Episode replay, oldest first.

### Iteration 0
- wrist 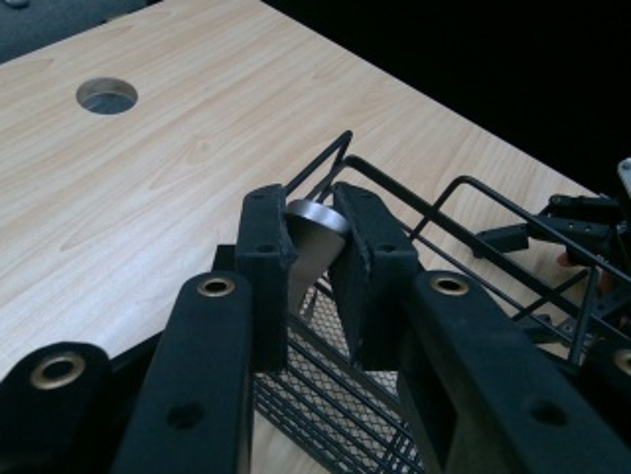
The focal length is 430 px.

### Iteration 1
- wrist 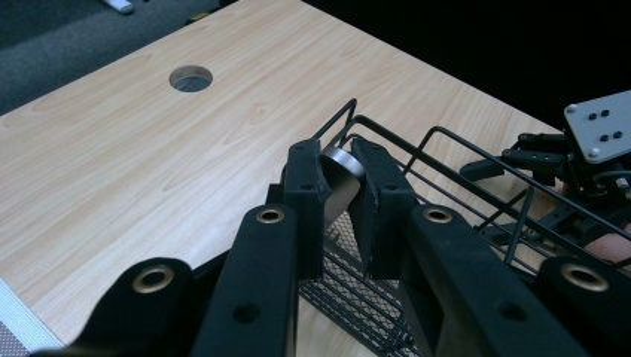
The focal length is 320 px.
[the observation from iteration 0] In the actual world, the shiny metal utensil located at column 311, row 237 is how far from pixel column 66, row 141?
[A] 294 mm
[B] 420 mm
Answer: [A]
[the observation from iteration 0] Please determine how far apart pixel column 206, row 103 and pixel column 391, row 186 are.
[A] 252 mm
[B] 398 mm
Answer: [A]
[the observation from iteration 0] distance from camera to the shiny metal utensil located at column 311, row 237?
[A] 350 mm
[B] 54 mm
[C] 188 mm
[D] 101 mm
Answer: [D]
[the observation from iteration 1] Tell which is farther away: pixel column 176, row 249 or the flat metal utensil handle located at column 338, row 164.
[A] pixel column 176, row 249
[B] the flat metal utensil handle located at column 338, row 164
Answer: [A]
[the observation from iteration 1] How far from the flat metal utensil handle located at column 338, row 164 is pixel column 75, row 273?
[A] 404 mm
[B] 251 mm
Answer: [B]
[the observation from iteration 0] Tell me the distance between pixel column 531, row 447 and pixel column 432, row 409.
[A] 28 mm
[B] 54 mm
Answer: [A]
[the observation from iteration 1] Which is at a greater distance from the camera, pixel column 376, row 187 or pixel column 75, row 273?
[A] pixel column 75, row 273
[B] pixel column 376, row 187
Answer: [A]
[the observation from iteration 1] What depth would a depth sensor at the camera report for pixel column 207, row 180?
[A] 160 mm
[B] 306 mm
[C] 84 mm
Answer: [B]
